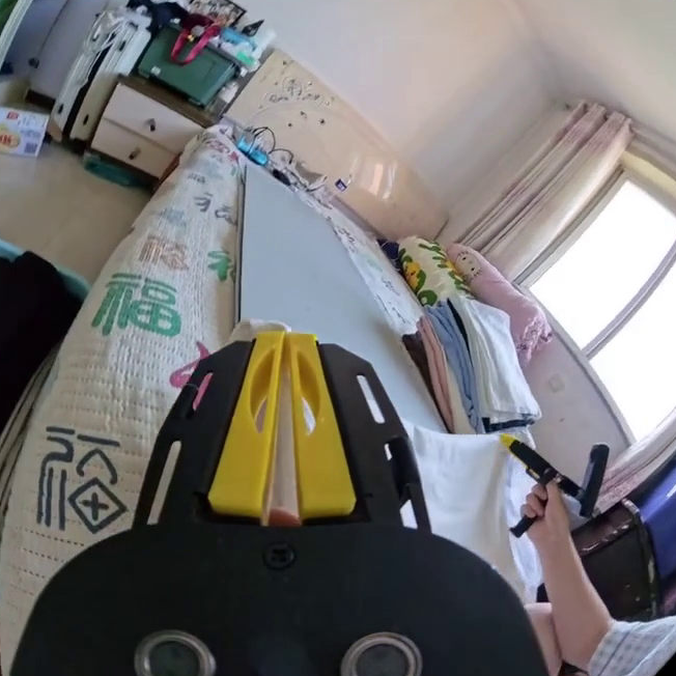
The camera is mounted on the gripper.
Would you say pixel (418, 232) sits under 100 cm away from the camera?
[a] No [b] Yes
a
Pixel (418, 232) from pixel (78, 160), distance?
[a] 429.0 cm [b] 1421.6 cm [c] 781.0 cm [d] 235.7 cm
d
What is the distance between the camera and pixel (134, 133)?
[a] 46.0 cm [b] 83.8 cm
b
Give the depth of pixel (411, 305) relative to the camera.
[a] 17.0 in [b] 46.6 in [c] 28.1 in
b
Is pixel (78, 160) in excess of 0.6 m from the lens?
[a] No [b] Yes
b
